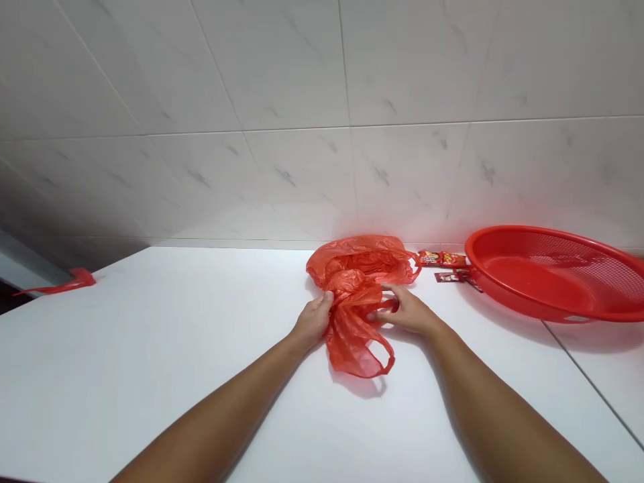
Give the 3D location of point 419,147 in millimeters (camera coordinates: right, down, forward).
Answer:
(216, -279, 438)

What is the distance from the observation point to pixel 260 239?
31.44 inches

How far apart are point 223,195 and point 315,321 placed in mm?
551

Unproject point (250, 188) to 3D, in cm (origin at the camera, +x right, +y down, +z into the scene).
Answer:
(-19.2, -19.8, 65.0)

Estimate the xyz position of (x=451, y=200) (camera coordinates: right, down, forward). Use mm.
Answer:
(342, -142, 502)

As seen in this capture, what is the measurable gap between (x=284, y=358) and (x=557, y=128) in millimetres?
751

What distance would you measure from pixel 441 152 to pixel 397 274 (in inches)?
16.10

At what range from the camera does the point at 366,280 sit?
38.8 centimetres

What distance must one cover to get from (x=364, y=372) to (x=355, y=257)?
1.153ft

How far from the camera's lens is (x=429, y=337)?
323 mm

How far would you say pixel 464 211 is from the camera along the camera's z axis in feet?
1.687

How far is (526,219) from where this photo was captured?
0.476 meters

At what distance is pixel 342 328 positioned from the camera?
0.362m

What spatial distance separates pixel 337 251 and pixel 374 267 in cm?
13.3

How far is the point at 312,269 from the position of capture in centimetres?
49.9

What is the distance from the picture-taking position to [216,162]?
2.056 ft

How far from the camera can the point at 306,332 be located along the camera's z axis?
382mm

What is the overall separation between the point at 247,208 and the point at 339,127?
40.6 cm
